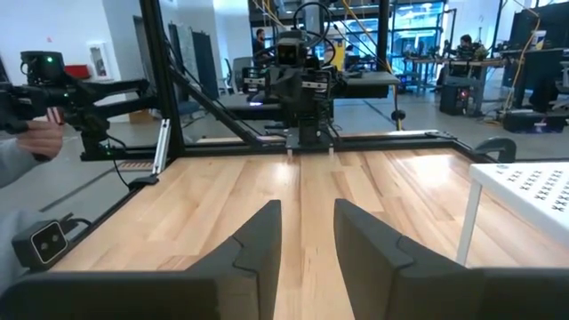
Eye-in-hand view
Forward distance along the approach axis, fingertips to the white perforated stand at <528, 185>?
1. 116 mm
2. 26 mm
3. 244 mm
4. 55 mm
1. 116 mm
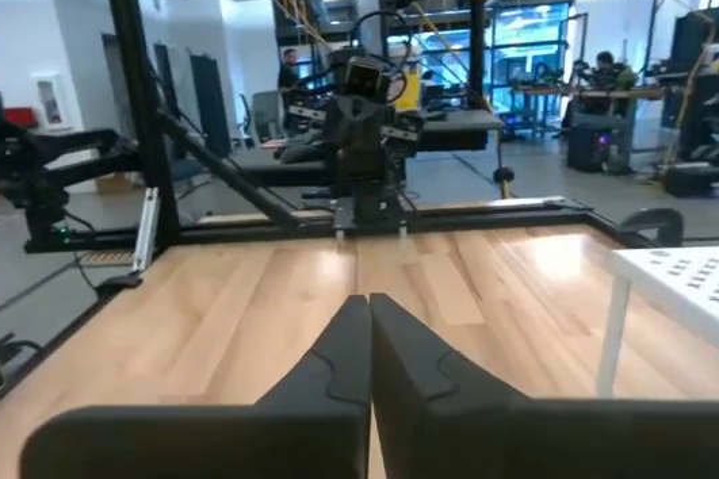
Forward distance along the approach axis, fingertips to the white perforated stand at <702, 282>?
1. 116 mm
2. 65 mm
1. 116 mm
